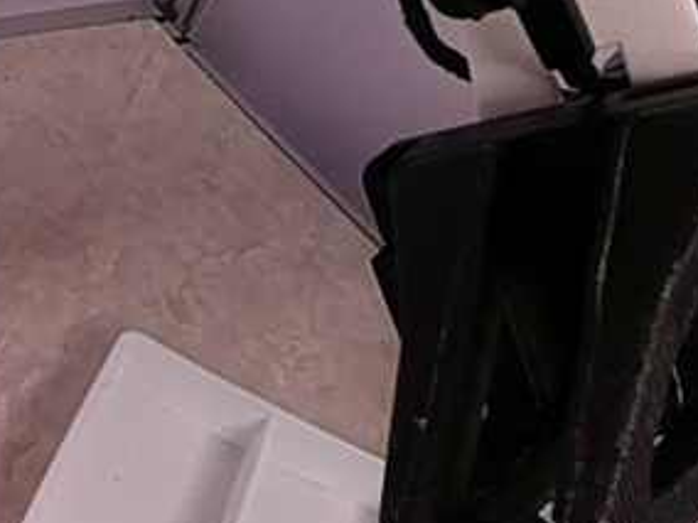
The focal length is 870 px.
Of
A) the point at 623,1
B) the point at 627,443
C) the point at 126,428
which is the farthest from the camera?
the point at 126,428

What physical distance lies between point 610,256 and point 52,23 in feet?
1.939

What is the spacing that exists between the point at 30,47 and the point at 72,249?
179 millimetres

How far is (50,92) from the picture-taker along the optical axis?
540 millimetres

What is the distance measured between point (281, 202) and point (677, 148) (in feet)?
1.561

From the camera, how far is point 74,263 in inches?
18.06

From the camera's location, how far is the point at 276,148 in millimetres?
629

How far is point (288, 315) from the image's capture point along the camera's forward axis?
20.33 inches

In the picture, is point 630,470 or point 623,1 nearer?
point 630,470

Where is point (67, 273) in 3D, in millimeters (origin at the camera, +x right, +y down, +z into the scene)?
(-151, 8, 451)

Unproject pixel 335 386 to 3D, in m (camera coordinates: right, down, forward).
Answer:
(-0.009, 0.071, 0.494)

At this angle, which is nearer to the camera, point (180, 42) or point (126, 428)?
point (126, 428)

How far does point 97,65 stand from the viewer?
58.8 cm

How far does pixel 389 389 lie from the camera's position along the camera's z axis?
1.696 feet

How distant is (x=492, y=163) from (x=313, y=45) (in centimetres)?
56.8

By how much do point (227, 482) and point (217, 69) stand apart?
1.439 ft

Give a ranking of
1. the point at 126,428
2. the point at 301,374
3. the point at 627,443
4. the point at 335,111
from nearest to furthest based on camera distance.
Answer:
1. the point at 627,443
2. the point at 126,428
3. the point at 301,374
4. the point at 335,111

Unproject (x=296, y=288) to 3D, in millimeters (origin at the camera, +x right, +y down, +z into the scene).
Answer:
(-33, 17, 539)

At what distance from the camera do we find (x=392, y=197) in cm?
14.7

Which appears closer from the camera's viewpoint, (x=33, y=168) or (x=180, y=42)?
(x=33, y=168)

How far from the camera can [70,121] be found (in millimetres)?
533

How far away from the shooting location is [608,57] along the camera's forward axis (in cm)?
15.2

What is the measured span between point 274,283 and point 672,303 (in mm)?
430
